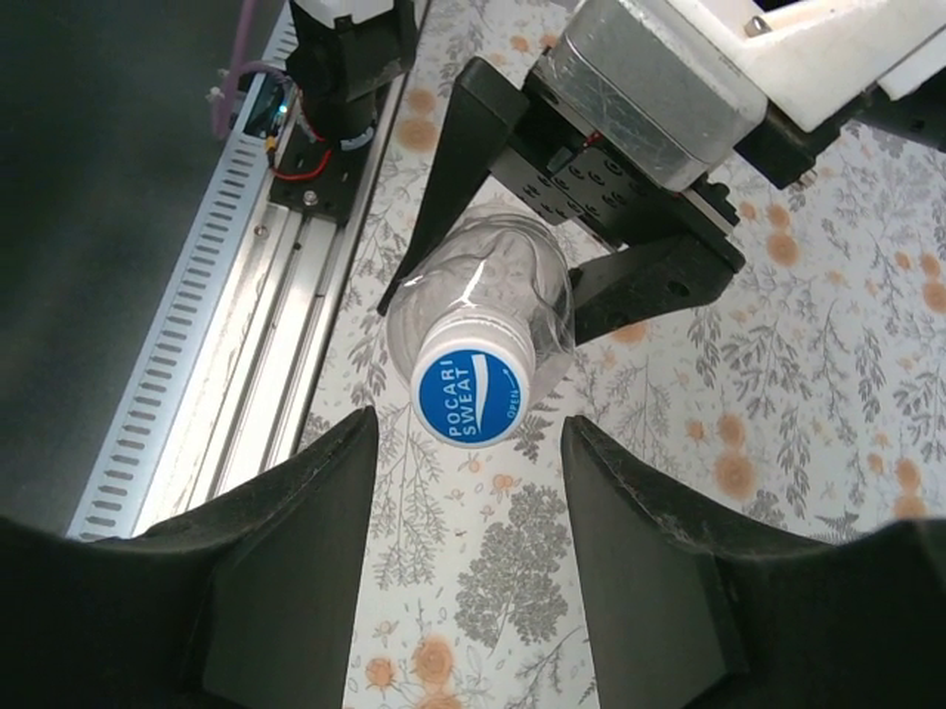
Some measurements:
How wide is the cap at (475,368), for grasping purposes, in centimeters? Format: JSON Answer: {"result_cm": 3}
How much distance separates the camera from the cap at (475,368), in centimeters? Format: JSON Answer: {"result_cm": 14}
